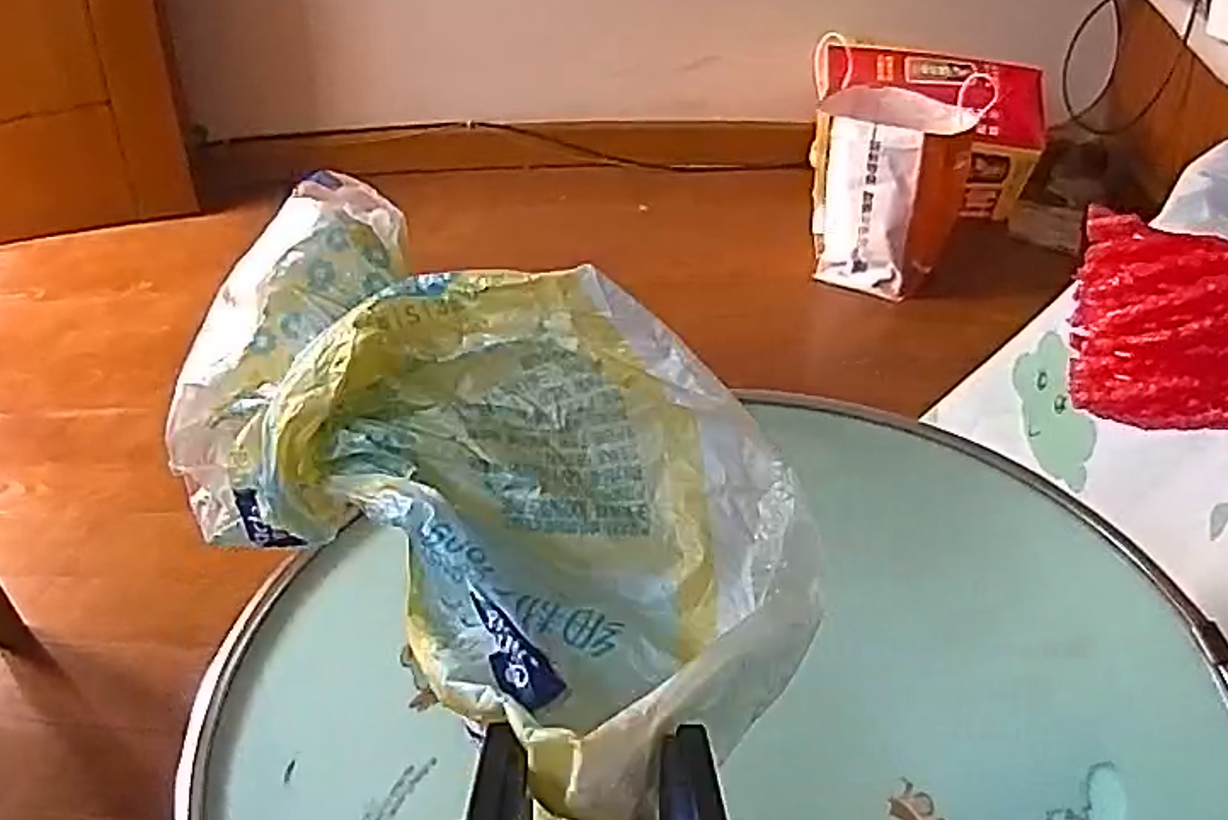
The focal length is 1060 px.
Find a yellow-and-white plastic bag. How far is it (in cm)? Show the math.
Location: (614, 544)
Endpoints: (405, 611), (683, 346)
Apparent size = √((683 − 405)² + (611 − 346)²) = 384 px
Real size ≈ 5.1 cm
Depth = focal length × real size / apparent size = 1060 × 5.1 / 384 = 14.1 cm
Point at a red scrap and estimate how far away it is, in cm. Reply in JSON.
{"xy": [1191, 329], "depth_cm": 18.5}
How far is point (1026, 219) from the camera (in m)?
1.57
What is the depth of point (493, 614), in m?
0.13
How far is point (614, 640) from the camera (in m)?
0.14
